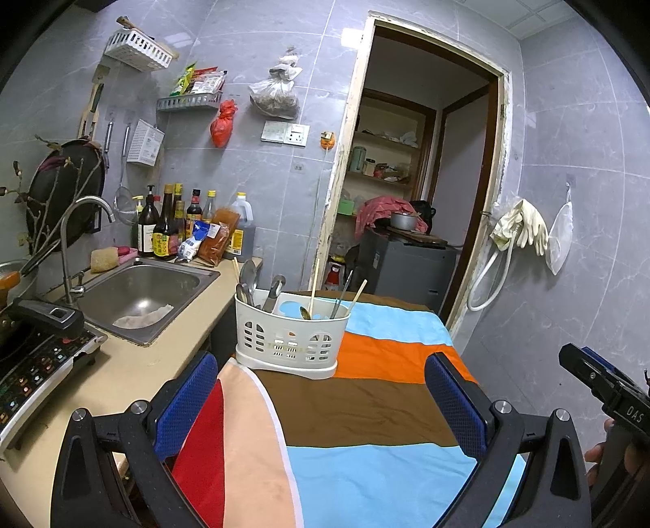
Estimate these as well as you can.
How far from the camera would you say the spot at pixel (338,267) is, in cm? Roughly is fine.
That's 214 centimeters.
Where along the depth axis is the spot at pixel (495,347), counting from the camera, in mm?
908 millimeters or so.
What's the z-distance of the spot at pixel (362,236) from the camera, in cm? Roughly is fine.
Depth: 182 centimeters.
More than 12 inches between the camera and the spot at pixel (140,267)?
Yep.
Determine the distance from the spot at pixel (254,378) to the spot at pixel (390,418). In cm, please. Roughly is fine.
Roughly 24 centimeters in a straight line.
